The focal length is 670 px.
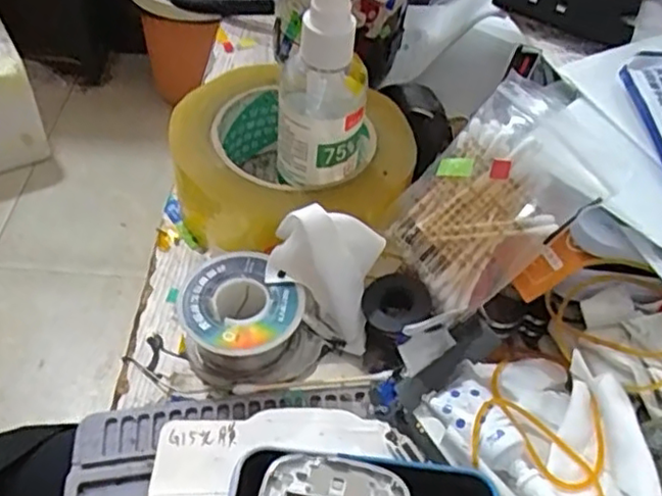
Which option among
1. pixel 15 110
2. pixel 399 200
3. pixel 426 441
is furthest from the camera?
pixel 15 110

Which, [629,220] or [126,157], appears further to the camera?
[126,157]

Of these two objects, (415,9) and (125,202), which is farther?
(125,202)

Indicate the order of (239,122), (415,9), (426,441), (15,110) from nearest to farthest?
(426,441)
(239,122)
(415,9)
(15,110)

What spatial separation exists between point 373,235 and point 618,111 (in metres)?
0.138

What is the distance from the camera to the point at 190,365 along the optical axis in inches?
11.71

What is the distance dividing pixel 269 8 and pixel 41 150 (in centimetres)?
106.4

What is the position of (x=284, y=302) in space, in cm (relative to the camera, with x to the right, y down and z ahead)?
(-2.0, 2.4, 28.6)

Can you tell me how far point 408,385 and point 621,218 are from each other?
0.376ft

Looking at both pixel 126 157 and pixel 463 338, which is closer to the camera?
pixel 463 338

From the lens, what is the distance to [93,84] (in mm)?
1614

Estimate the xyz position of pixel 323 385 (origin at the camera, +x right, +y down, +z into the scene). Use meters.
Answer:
(-0.003, 0.060, 0.289)

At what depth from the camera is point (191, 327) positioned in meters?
0.277

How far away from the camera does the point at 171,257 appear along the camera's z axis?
13.31 inches

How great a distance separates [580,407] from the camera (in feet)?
0.921

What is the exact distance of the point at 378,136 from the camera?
344 mm

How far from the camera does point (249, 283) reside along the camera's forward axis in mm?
293

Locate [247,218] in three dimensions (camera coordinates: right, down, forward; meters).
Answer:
(-0.040, -0.014, 0.319)

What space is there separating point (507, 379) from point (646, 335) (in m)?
0.063

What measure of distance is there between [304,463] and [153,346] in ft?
0.332

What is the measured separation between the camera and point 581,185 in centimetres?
28.2

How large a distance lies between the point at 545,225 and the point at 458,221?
1.47 inches

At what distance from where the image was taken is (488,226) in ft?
0.961
